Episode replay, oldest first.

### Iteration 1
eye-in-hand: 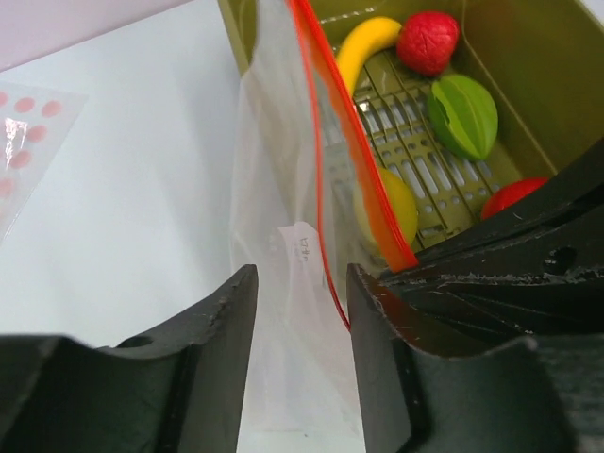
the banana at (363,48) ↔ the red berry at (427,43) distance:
7 centimeters.
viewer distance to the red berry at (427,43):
41 centimeters.
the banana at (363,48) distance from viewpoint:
43 centimeters.
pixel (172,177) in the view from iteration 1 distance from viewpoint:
43 centimeters.
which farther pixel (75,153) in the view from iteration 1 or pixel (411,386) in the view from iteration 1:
Pixel (75,153) in the view from iteration 1.

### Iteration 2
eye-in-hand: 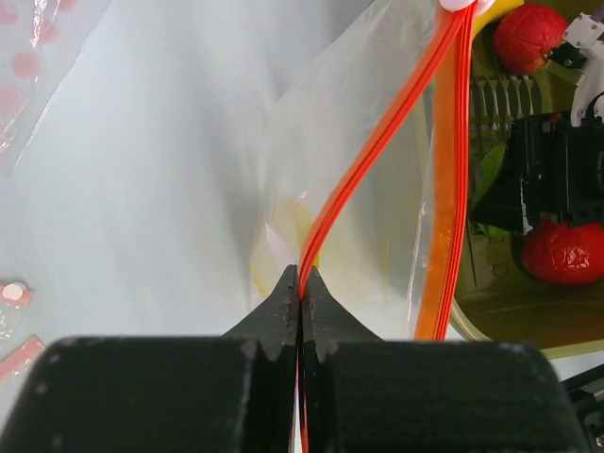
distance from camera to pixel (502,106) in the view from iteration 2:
42 centimeters.
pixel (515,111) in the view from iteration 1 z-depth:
38 centimeters.

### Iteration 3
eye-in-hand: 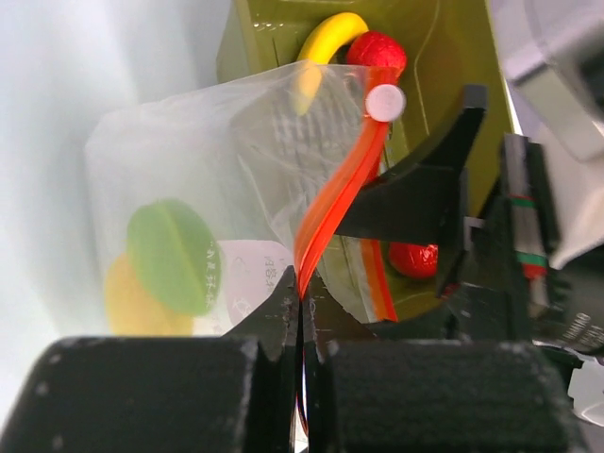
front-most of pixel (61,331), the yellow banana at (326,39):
Pixel (61,331).
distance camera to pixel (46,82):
34 centimeters.
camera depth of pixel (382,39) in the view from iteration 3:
42 centimeters.

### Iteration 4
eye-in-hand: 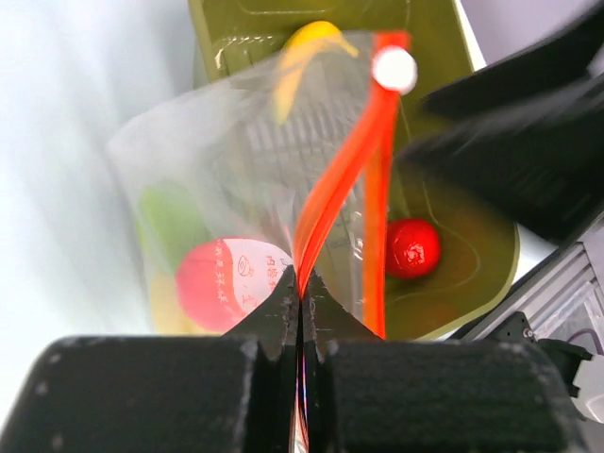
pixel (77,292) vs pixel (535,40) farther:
Pixel (535,40).
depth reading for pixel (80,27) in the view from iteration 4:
38 centimeters.
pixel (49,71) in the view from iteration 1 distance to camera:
51 centimeters.

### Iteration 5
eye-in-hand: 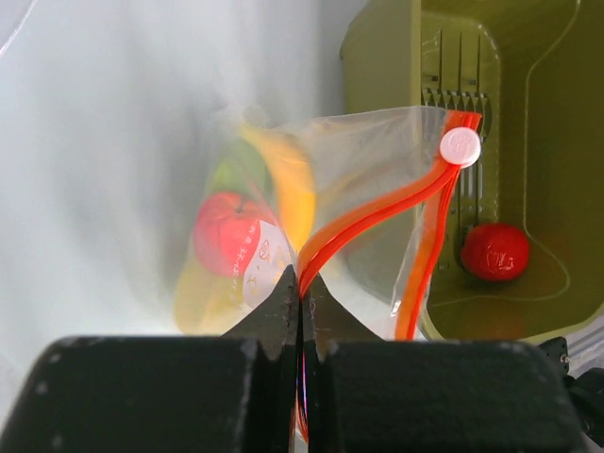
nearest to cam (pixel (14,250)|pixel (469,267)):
Pixel (14,250).
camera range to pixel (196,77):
36 centimeters.
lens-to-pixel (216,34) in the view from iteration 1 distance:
53 centimeters.
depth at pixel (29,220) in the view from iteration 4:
35 centimeters.
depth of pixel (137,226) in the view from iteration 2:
37 centimeters.
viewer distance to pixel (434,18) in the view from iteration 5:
44 centimeters.
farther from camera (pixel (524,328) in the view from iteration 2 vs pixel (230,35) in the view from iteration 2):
Pixel (230,35) in the view from iteration 2.
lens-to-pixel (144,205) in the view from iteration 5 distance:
35 centimeters.
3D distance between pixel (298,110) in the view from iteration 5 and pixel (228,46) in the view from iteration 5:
9 centimeters.
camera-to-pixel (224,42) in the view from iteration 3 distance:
33 centimeters.
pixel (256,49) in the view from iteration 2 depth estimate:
40 centimeters.
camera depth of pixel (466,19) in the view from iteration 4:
68 centimeters.
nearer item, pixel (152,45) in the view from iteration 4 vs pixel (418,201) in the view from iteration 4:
Pixel (152,45) in the view from iteration 4.
